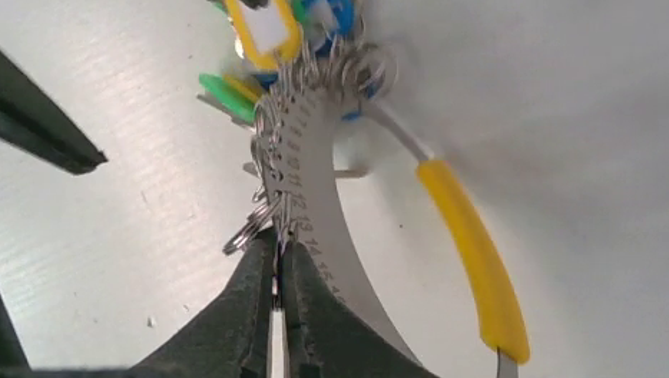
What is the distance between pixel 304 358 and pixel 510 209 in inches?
6.92

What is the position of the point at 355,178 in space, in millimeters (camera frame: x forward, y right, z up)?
(249, 8, 4)

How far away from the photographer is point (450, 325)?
0.25m

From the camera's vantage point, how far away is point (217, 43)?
25.3 centimetres

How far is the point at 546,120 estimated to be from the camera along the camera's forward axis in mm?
236

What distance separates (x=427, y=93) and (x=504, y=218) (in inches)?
2.21

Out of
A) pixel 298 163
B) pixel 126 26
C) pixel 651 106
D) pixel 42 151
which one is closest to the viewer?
pixel 42 151

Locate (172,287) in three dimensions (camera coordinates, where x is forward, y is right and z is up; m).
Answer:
(0.266, -0.072, -0.043)

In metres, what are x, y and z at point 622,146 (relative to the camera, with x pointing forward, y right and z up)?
(0.233, 0.104, 0.015)

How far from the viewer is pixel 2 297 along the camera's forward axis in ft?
0.93

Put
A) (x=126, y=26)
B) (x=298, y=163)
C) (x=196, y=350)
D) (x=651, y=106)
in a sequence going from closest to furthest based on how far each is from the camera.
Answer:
(x=196, y=350) < (x=298, y=163) < (x=651, y=106) < (x=126, y=26)

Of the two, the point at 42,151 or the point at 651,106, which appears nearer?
the point at 42,151

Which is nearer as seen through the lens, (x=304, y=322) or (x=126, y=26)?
(x=304, y=322)

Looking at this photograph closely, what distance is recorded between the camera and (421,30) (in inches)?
9.44

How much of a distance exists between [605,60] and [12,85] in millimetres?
200

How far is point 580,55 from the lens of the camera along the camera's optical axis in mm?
232

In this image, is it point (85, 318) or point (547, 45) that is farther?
point (85, 318)

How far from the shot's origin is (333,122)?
213mm

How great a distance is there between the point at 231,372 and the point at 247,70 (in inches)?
7.56

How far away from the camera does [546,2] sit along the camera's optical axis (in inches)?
9.13

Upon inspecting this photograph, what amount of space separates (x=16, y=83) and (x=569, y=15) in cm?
19.2

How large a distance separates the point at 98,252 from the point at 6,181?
57 millimetres

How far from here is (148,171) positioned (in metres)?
0.26
